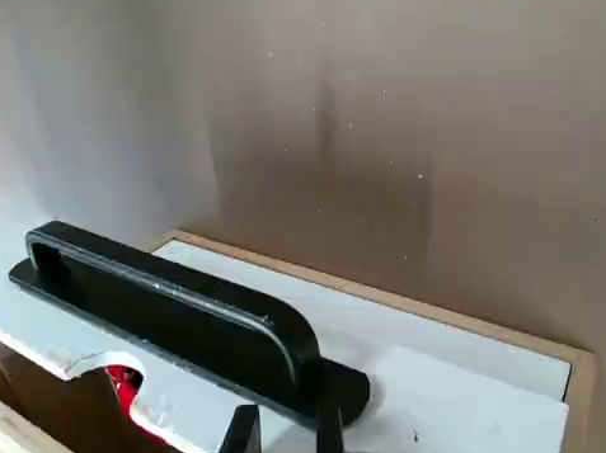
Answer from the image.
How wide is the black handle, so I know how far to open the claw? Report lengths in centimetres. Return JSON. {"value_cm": 4}
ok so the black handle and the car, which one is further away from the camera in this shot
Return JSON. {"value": "car"}
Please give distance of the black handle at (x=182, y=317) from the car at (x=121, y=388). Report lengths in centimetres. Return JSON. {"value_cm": 7}
